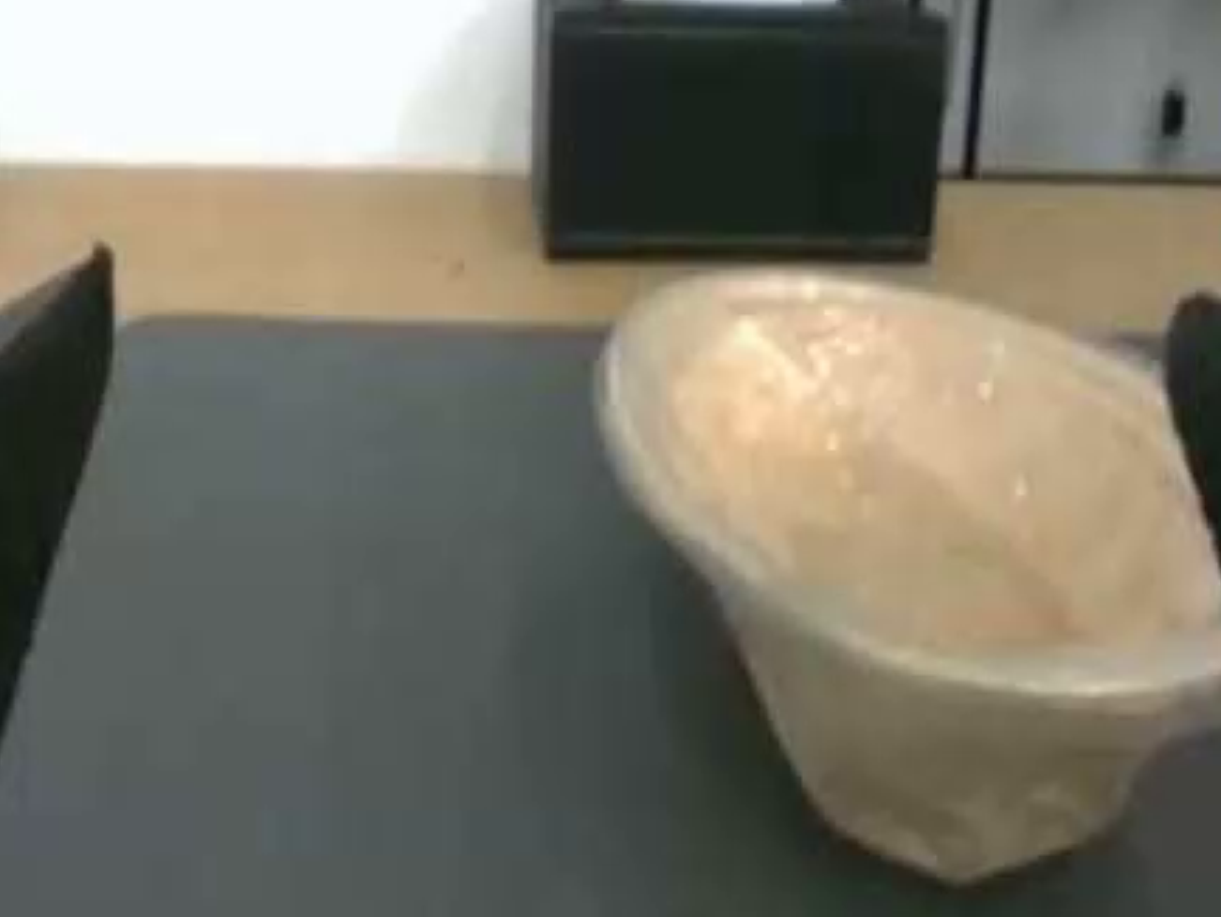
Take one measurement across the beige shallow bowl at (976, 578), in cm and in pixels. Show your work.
Physical span ≈ 15.9 cm
Edges: (796, 274), (1116, 814)
Span in pixels = sqrt((1116 - 796)^2 + (814 - 274)^2) = 628 px
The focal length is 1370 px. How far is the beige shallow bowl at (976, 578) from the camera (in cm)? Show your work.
Depth = focal length * physical span / span in pixels = 1370 * 15.9 / 628 = 34.7 cm
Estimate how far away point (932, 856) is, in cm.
30.1
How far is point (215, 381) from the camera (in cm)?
53.4
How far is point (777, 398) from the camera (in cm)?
41.1
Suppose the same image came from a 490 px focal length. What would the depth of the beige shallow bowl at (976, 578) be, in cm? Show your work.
Depth = focal length * physical span / span in pixels = 490 * 15.9 / 628 = 12.4 cm
